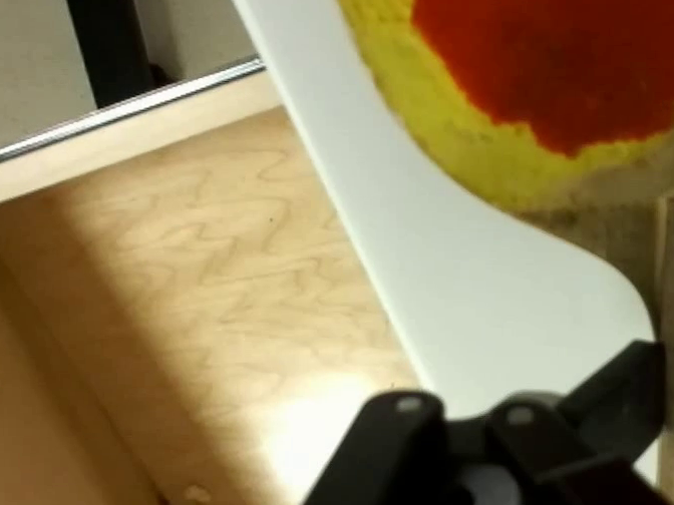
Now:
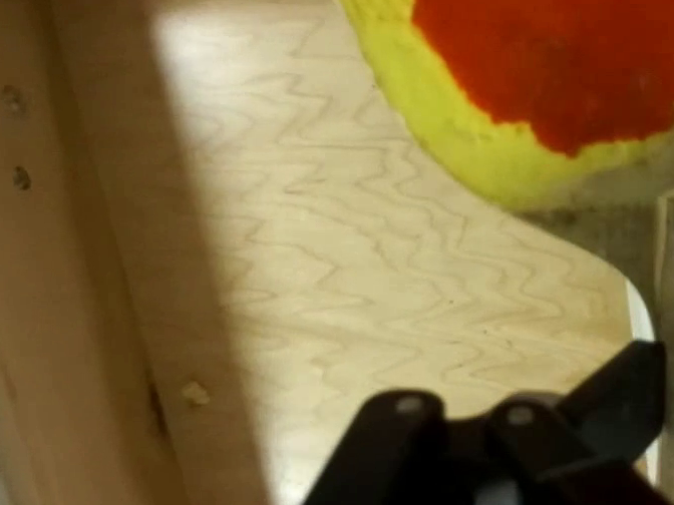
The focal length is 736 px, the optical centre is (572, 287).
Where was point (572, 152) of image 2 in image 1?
moved
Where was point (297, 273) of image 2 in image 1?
[252, 385]
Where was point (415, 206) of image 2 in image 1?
[340, 313]
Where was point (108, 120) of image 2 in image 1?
[53, 292]
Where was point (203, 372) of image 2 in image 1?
[198, 477]
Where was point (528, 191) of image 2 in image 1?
moved
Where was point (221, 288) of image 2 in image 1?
[191, 408]
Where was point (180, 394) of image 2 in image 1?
[184, 497]
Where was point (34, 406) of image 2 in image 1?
out of view
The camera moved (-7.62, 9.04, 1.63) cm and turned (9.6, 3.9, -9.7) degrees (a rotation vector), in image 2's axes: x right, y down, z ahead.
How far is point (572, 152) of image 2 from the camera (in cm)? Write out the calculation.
In image 1: it moved, so can't triangulate
Depth by eye ≈ 14.0 cm
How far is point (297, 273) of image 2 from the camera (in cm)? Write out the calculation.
In image 1: (252, 385)
Lens distortion: small
With the camera's turn undone = (252, 385) rotated by (-9.6, -3.9, 9.7) degrees = (156, 455)
Shift in y = 455 − 273 = 182 px
Pixels from centre = 455 − 287 = 168 px
Depth = (focal length × move down − pixels from centre × move ahead) ÷ shift = (736 × 9.04 − 168 × 1.63) ÷ 182 = (6653.44 − 273.84) ÷ 182 = 6379.6 ÷ 182 = 35.1 cm
